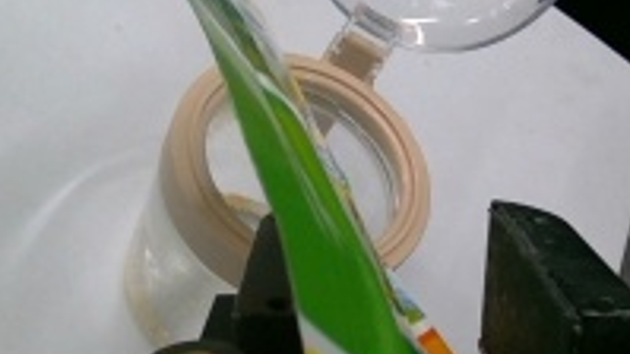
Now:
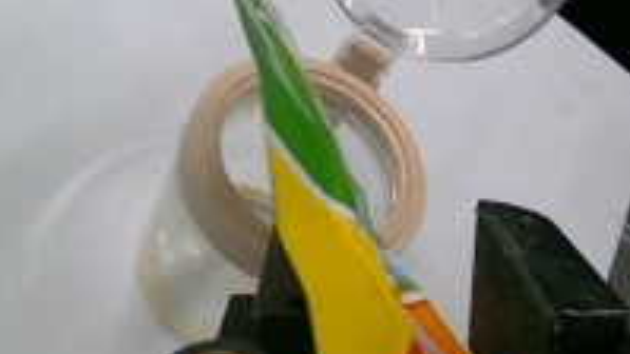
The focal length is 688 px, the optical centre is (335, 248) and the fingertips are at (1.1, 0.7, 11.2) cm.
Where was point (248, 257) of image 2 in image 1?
[236, 268]
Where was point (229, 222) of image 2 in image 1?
[218, 234]
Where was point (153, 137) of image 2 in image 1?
[134, 149]
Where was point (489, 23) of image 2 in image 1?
[490, 8]
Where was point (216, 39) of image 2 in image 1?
[197, 42]
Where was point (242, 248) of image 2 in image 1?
[231, 260]
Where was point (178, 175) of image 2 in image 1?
[162, 187]
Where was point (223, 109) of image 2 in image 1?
[206, 113]
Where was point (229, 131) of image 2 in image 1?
[214, 136]
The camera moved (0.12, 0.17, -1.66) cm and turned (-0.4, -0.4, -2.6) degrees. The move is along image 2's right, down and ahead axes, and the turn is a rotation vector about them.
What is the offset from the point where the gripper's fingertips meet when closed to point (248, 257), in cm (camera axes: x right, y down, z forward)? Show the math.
Match in image 1: (236, 268)
Lens distortion: small
Corrected for the turn = (236, 268) rotated by (0.4, 0.4, 2.6) degrees = (240, 259)
Disparity in x = 240 - 248 = -8 px, too small to triangulate
Depth ≈ 19.8 cm
Right of the camera = (x - centre x) × depth / focal length = (248 - 335) × 19.8 / 688 = -2.5 cm
Down from the camera = (y - centre y) × depth / focal length = (257 - 248) × 19.8 / 688 = 0.3 cm
Offset = (right, down, depth) - fingertips = (-2.5, 0.3, 19.8) - (1.1, 0.7, 11.2) = (-3.6, -0.4, 8.6) cm
Would the fingertips close on that exact spot? no
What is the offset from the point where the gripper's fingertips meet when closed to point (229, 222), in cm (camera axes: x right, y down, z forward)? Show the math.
Match in image 1: (218, 234)
Lens distortion: small
Corrected for the turn = (218, 234) rotated by (0.4, 0.4, 2.6) degrees = (224, 224)
Disparity in x = 224 - 229 = -5 px, too small to triangulate
Depth ≈ 19.6 cm
Right of the camera = (x - centre x) × depth / focal length = (229 - 335) × 19.6 / 688 = -3.0 cm
Down from the camera = (y - centre y) × depth / focal length = (222 - 248) × 19.6 / 688 = -0.7 cm
Offset = (right, down, depth) - fingertips = (-3.0, -0.7, 19.6) - (1.1, 0.7, 11.2) = (-4.1, -1.4, 8.4) cm
Would the fingertips close on that exact spot? no
